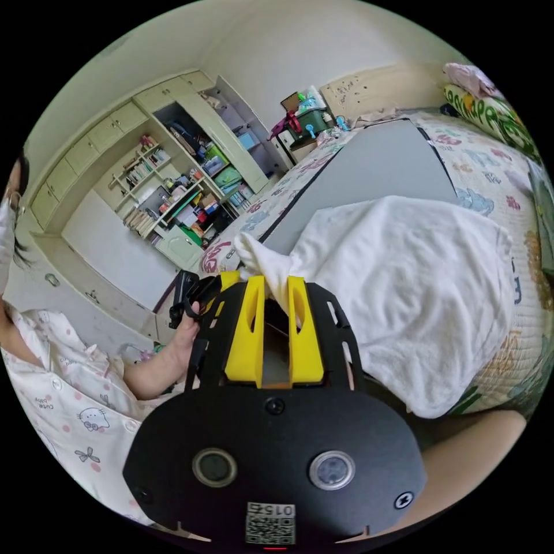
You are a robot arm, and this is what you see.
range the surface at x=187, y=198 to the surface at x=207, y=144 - 2.18 metres
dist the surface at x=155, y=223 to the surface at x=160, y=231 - 0.35 metres
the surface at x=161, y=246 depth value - 4.81 metres
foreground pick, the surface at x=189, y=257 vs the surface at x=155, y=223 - the surface at x=155, y=223
